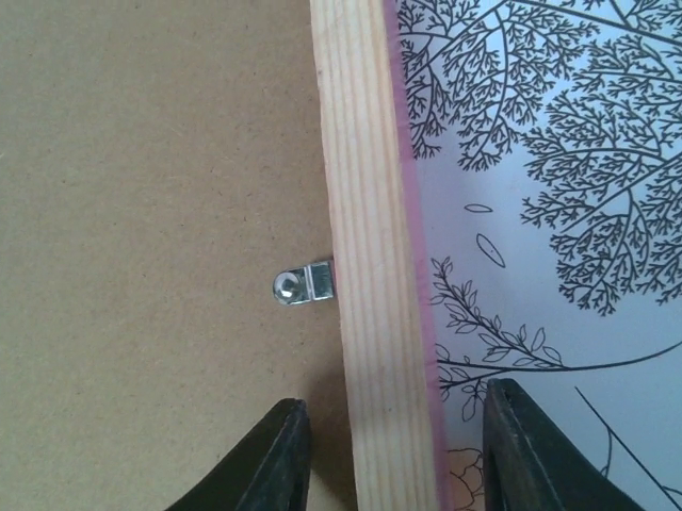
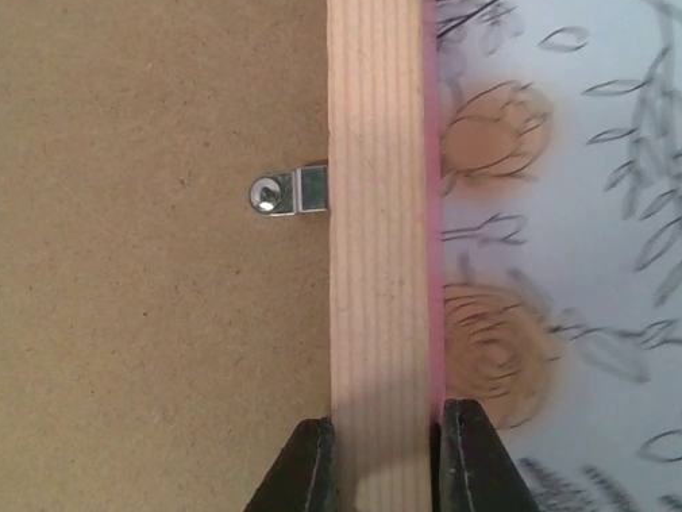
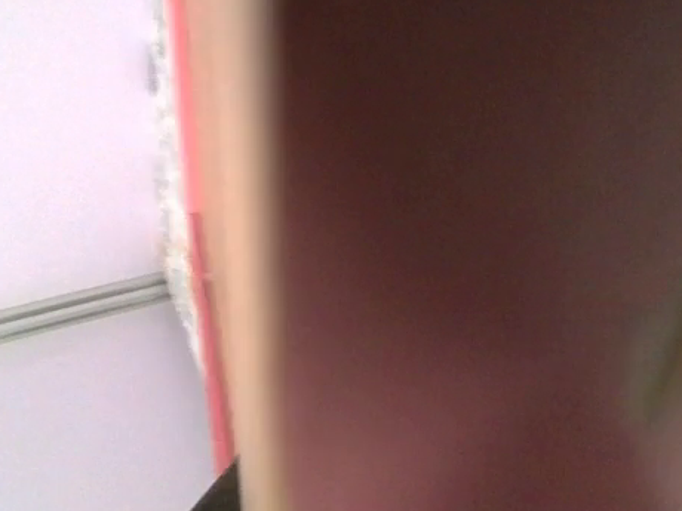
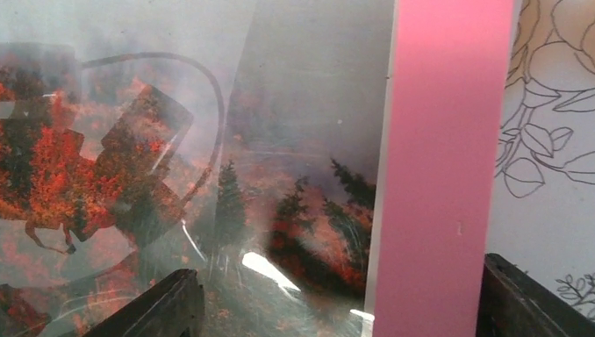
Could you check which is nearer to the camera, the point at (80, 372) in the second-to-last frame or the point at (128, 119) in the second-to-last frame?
Looking at the point at (80, 372) in the second-to-last frame and the point at (128, 119) in the second-to-last frame, what sits nearer the lens is the point at (128, 119) in the second-to-last frame.

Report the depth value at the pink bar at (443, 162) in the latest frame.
From where the picture was taken, the pink bar at (443, 162) in the latest frame is about 0.08 meters away.

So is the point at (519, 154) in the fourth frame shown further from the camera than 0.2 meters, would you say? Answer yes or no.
no

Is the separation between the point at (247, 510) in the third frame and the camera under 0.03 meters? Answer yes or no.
no

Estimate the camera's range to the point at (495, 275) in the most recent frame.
Along the camera's viewing axis, the point at (495, 275) in the most recent frame is 0.09 meters out.

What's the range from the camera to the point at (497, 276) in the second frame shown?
The point at (497, 276) in the second frame shown sits 0.10 meters from the camera.

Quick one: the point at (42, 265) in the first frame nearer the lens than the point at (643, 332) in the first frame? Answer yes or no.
no

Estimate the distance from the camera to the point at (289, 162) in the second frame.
The camera is separated from the point at (289, 162) in the second frame by 0.11 meters.

